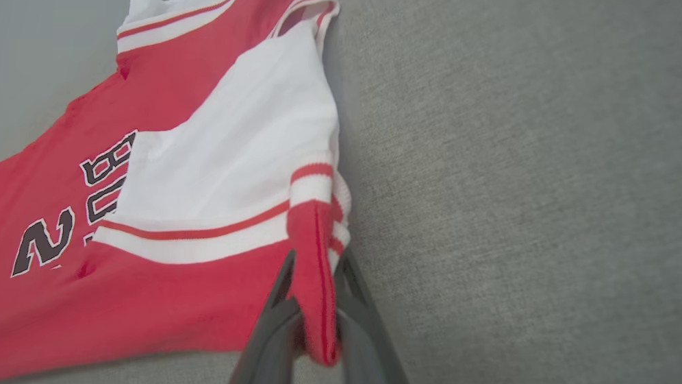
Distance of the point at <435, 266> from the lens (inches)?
~4.1 inches
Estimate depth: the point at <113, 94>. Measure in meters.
~0.234 meters
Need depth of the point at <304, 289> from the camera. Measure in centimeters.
~7.9 centimeters
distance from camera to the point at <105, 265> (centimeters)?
~15.4 centimeters
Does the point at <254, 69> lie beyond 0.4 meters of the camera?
no
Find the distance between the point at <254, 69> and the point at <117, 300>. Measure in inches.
~4.8 inches
